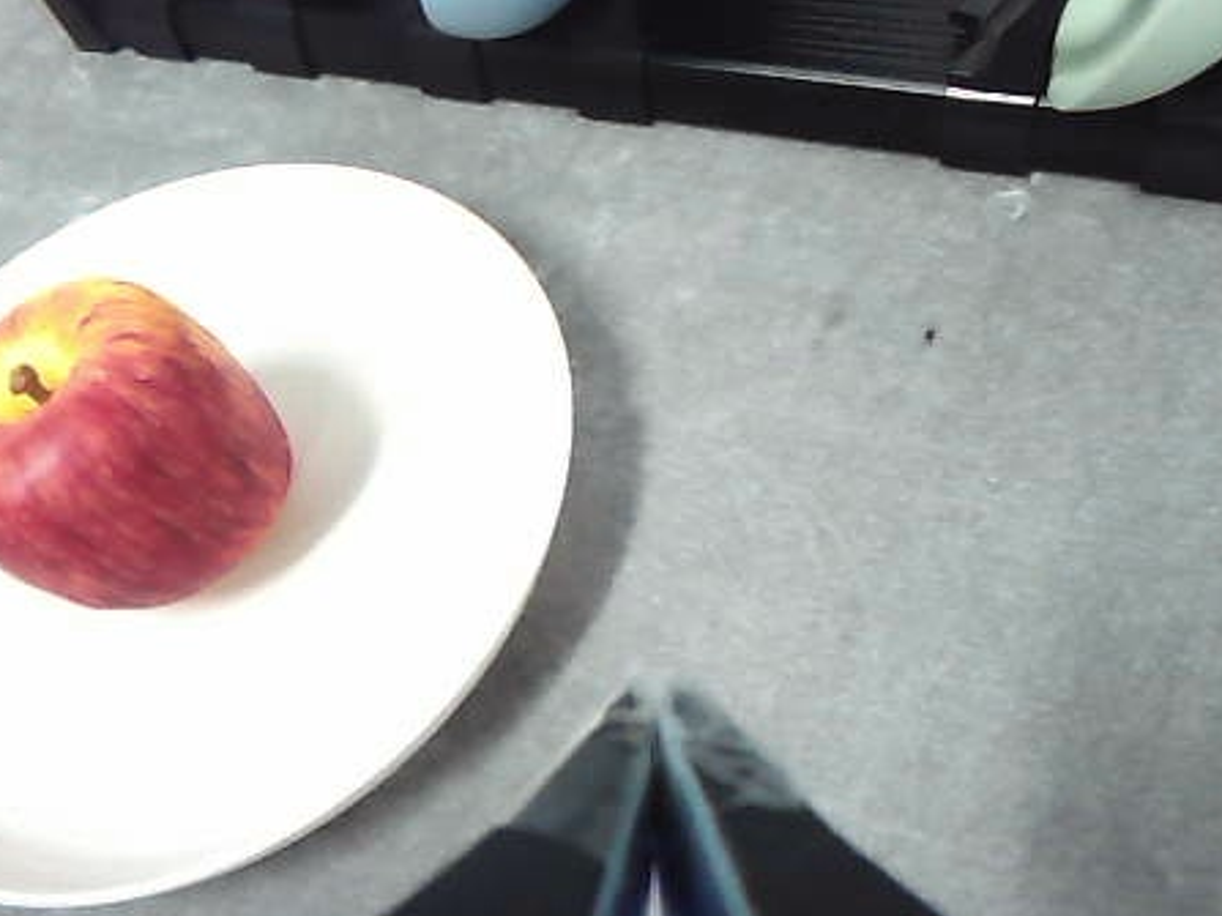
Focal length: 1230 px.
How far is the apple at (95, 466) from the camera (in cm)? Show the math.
Actual span ~ 6.7 cm
Edges: (2, 568), (215, 337)
Apparent span = sqrt((215 - 2)**2 + (568 - 337)**2) = 314 px
Distance from the camera = focal length * actual span / apparent span = 1230 * 6.7 / 314 = 26.2 cm
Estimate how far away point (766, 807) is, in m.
0.100
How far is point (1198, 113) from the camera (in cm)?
29.6
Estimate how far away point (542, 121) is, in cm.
37.6
